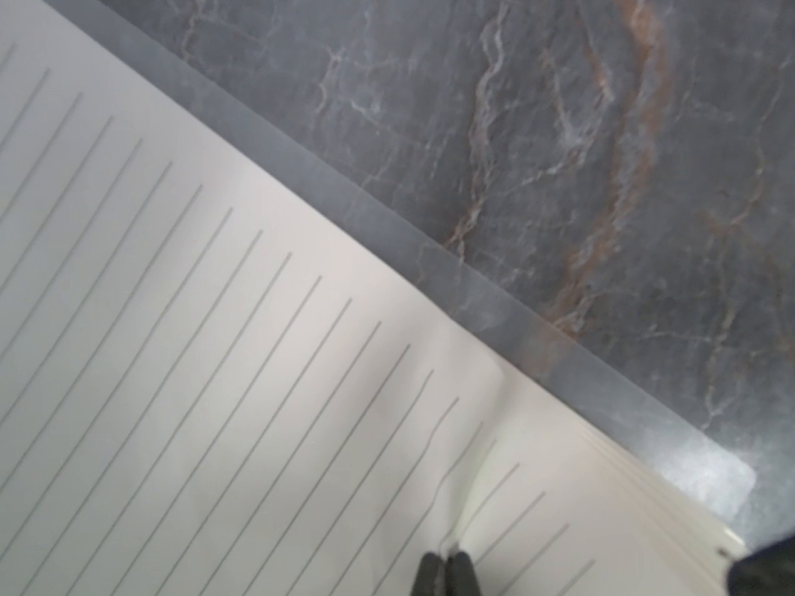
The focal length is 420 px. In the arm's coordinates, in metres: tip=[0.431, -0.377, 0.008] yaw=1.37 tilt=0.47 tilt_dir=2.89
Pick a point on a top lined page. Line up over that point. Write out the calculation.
Top lined page: at (176, 374)
Spot straight below the gripper: (446, 557)
Gap right in the image ≈ -0.063 m
Gap up in the image ≈ 0.041 m
Image right, in the arm's axes = (cos(yaw), sin(yaw)) = (cos(1.37), sin(1.37)) = (0.199, 0.980)
Image up, in the arm's axes = (-sin(yaw), cos(yaw)) = (-0.980, 0.199)
Move = gap right * image right + gap up * image up = -0.063 * (0.199, 0.980) + 0.041 * (-0.980, 0.199) = (-0.053, -0.054) m
New position = tip + move = (0.431, -0.377) + (-0.053, -0.054) = (0.378, -0.431) m
Length of the move = sqrt((-0.053)^2 + (-0.054)^2) = 0.076 m
Already lined up (within 0.02 m)? 0.076 >= 0.02, so no
